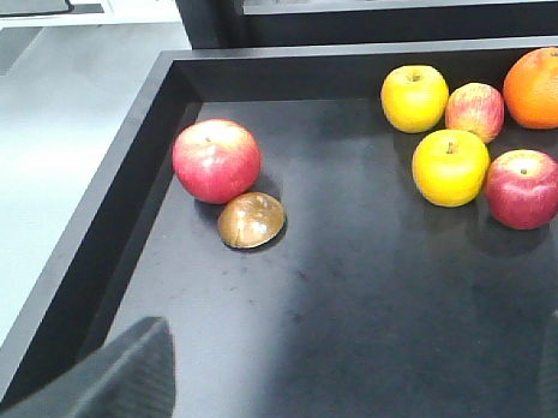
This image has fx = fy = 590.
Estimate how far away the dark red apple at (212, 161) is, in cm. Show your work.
Physical size ≈ 9.1 cm
Edge pixels: (180, 181), (254, 136)
Size in pixels = sqrt((254 - 180)^2 + (181 - 136)^2) = 87 px
Depth = focal length * physical size / size in pixels = 590 * 9.1 / 87 = 61.7 cm
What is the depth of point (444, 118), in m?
0.731
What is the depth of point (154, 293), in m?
0.593
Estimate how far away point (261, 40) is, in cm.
85.0
